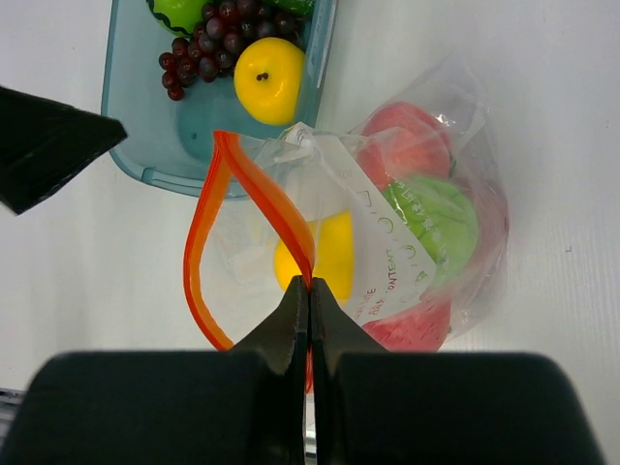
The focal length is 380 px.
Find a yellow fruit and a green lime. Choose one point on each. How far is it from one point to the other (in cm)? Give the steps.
Yellow fruit: at (269, 67), depth ≈ 35.0 cm
Green lime: at (431, 205), depth ≈ 25.6 cm
Offset in the image plane ≈ 18.2 cm
Depth offset = 35.0 - 25.6 = 9.4 cm
Distance = √(offset in the image plane² + depth offset²) = √(18.2² + 9.4²) = 20.5 cm
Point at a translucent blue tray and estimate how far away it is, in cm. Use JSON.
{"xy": [165, 154], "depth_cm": 45.1}
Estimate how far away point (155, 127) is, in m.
0.462
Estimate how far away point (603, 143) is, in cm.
31.3
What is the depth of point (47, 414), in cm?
3.1
